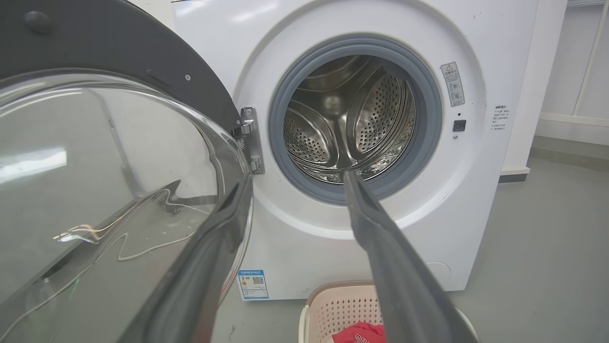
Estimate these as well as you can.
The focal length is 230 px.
[request] Less than 220 centimetres between the lens and the surface at (505, 198)? Yes or no?
[reply] Yes
[request] Which is the closer of the two, the surface at (201, 25) or the surface at (481, 265)?
[reply] The surface at (201, 25) is in front.
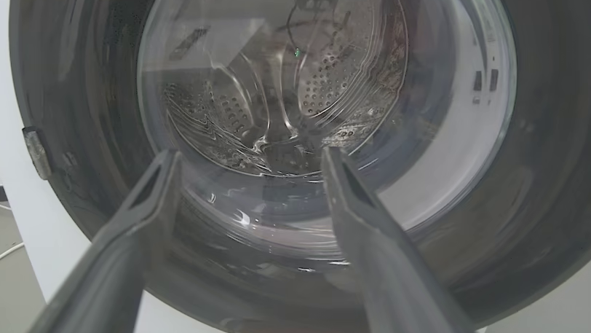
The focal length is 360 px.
[request] Less than 22 centimetres between the lens and the surface at (195, 73)? Yes or no?
[reply] No
[request] Which is the closer of the two, the surface at (100, 86) or the surface at (415, 100)?
[reply] The surface at (100, 86) is in front.
